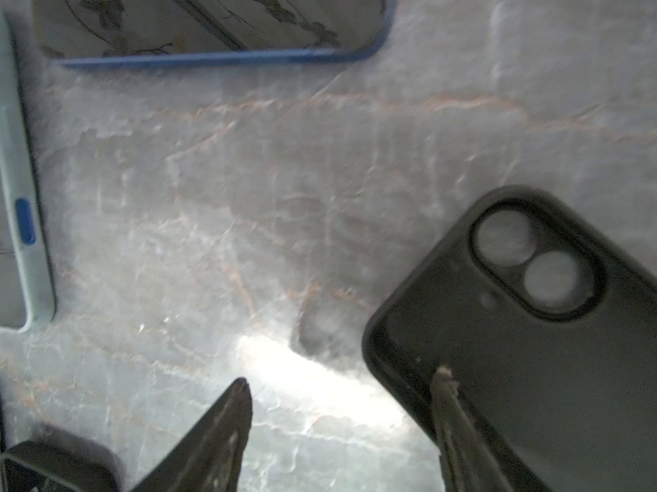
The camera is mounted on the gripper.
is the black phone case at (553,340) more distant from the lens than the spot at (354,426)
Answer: nope
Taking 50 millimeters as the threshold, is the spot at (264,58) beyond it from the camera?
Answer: yep
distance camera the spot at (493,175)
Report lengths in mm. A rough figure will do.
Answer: 83 millimeters
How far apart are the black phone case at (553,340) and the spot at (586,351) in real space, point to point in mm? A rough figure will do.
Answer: 9 millimeters
